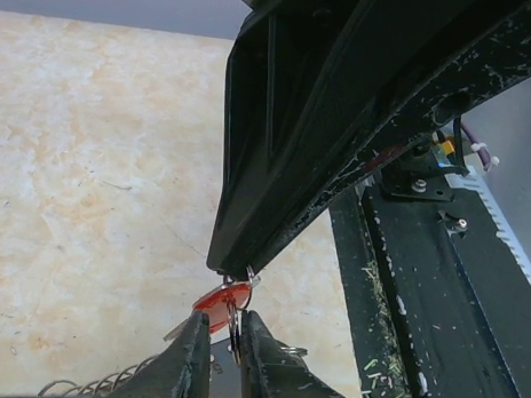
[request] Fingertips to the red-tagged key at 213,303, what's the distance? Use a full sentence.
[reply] The gap from the gripper tips to the red-tagged key at 213,303 is around 1.0 centimetres.
